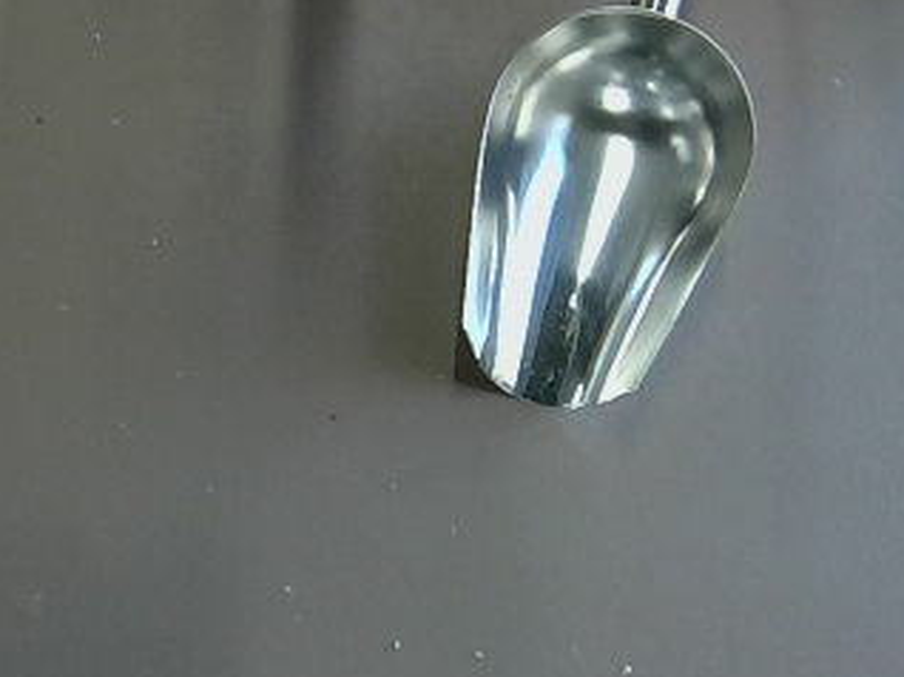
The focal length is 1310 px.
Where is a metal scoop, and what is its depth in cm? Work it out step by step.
Location: (612, 203)
Edge pixels: (511, 60), (754, 141)
Span in the image = sqrt((754 - 511)**2 + (141 - 60)**2) = 256 px
Real span ~ 9.3 cm
Depth = focal length * real span / span in the image = 1310 * 9.3 / 256 = 47.6 cm
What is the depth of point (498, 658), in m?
0.466
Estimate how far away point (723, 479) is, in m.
0.484
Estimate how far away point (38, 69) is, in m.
0.542
